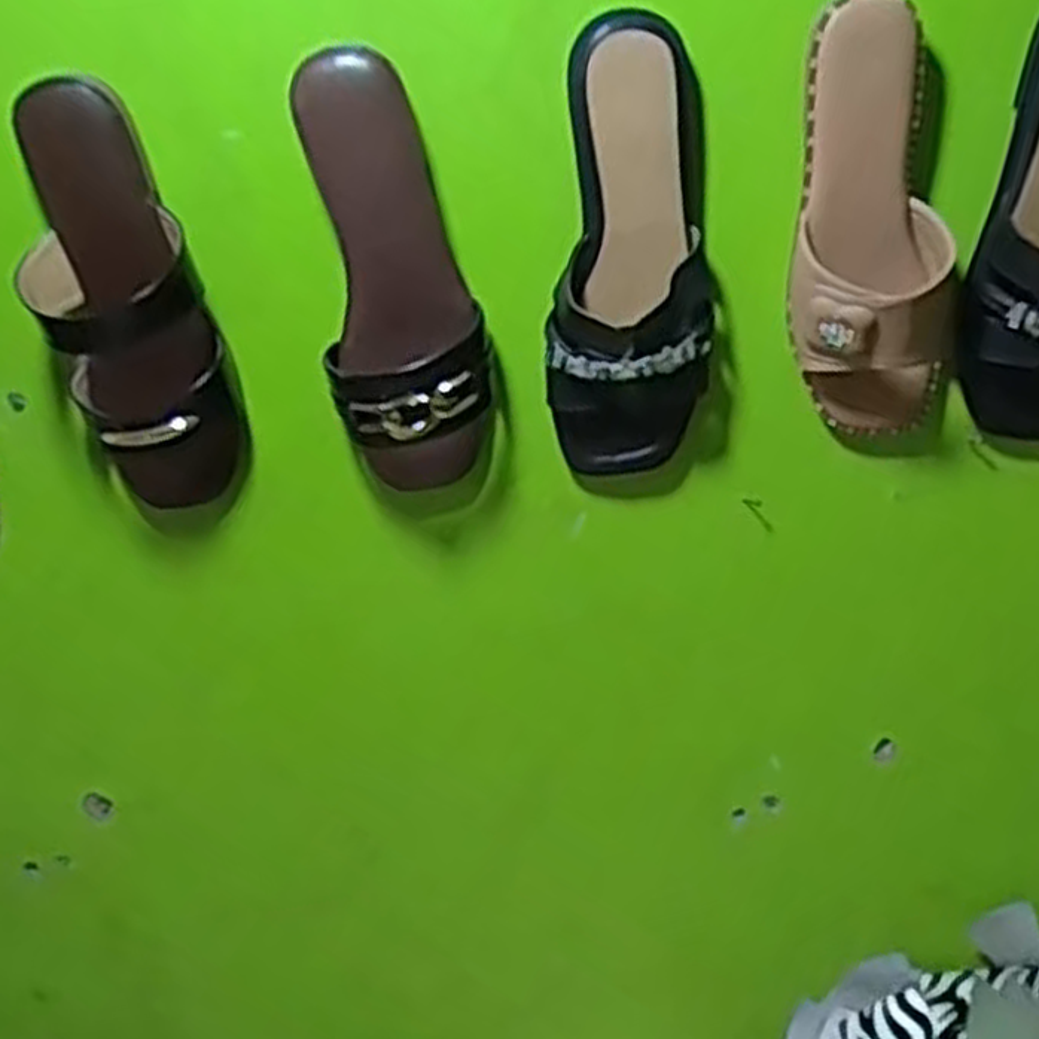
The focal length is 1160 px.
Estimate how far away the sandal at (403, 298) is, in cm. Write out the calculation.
Edges: (328, 47), (447, 488)
Actual size ≈ 25.8 cm
Apparent size = √((447 - 328)² + (488 - 47)²) = 457 px
Depth = focal length × actual size / apparent size = 1160 × 25.8 / 457 = 65.5 cm
